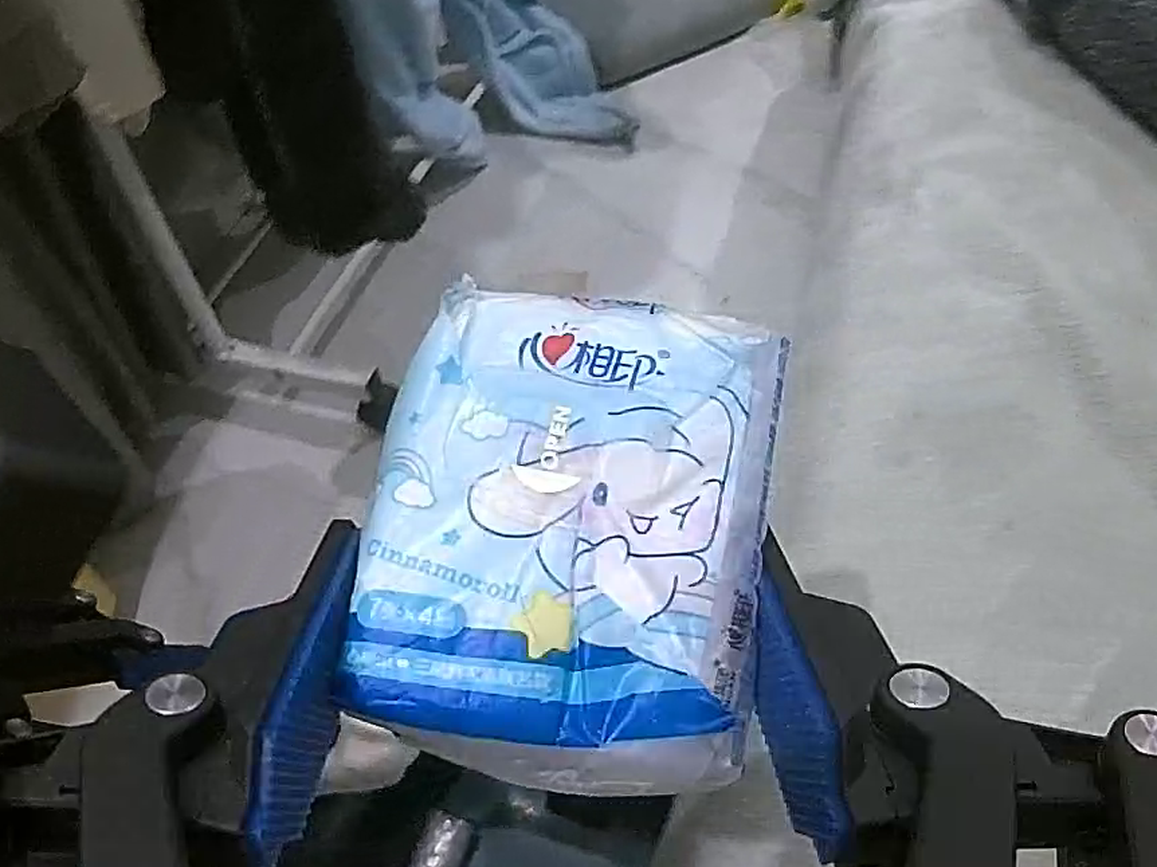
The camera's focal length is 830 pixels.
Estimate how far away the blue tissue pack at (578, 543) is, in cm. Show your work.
Real span ≈ 5.3 cm
Endpoints: (365, 516), (762, 567)
Span in the image = √((762 - 365)² + (567 - 516)²) = 400 px
Distance = focal length · real span / span in the image = 830 · 5.3 / 400 = 11.0 cm
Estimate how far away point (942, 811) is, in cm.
5.6
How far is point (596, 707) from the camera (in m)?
0.090
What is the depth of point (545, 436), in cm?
11.1
